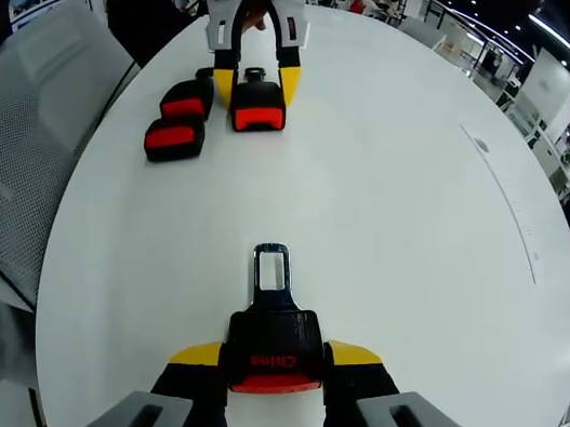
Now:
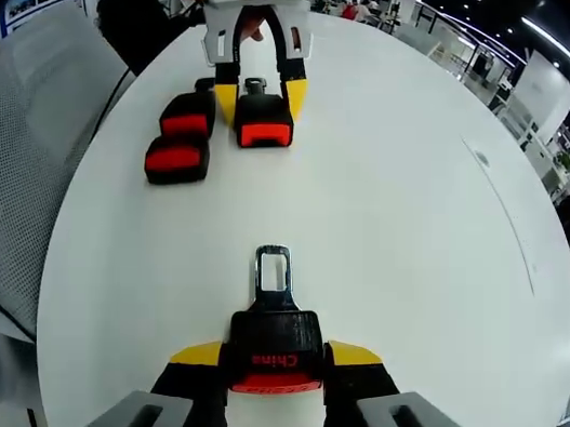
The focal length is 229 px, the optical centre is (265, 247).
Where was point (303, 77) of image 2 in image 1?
[297, 64]
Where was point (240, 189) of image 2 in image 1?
[234, 168]
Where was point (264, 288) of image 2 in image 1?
moved
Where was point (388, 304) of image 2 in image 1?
[378, 281]
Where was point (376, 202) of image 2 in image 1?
[369, 182]
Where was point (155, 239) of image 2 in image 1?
[151, 213]
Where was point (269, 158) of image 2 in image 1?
[264, 141]
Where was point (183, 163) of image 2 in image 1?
[179, 141]
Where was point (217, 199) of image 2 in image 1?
[212, 176]
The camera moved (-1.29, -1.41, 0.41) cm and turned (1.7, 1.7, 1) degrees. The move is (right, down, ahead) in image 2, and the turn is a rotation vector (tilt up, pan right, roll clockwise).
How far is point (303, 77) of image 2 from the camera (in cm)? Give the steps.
Same point in image 1: (297, 64)
Lens distortion: too large to triangulate
Estimated depth ≈ 17.5 cm
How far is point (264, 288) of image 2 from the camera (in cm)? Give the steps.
Same point in image 1: it moved, so can't triangulate
Estimated depth ≈ 14.6 cm
